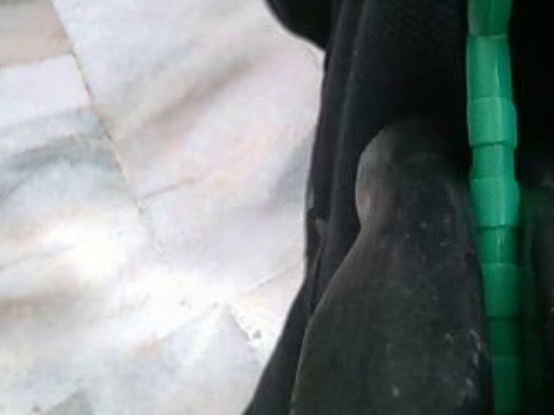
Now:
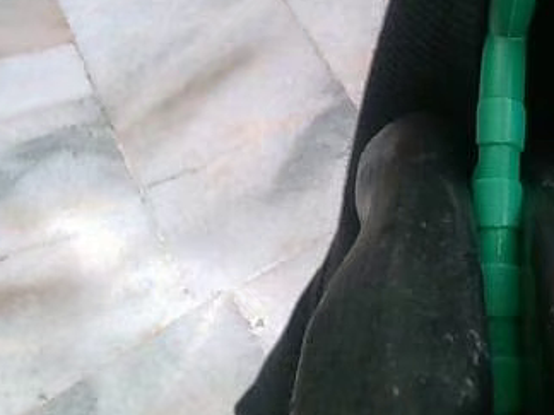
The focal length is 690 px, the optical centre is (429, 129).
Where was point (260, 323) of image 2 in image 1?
[257, 335]
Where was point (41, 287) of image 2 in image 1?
[37, 299]
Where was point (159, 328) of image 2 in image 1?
[156, 340]
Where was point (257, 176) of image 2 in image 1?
[255, 187]
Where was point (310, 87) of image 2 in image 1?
[308, 99]
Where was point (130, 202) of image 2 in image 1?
[128, 213]
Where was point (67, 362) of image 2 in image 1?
[62, 375]
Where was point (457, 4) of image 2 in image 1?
moved
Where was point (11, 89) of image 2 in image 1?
[8, 99]
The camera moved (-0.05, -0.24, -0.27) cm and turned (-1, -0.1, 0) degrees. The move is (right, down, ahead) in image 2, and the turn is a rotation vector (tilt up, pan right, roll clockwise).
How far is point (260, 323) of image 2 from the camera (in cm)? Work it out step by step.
Same point in image 1: (257, 335)
Lens distortion: small
With the camera's turn undone = (257, 335) rotated by (1, 0.1, 0) degrees = (259, 322)
Disparity in x = 259 - 260 = -1 px, too small to triangulate
Depth: about 82.9 cm
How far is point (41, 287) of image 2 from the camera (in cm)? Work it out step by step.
Same point in image 1: (37, 299)
Lens distortion: small
With the camera's turn undone = (37, 299) rotated by (1, 0.1, 0) degrees = (40, 286)
Disparity in x = 40 - 41 = -1 px, too small to triangulate
Depth: about 83.0 cm
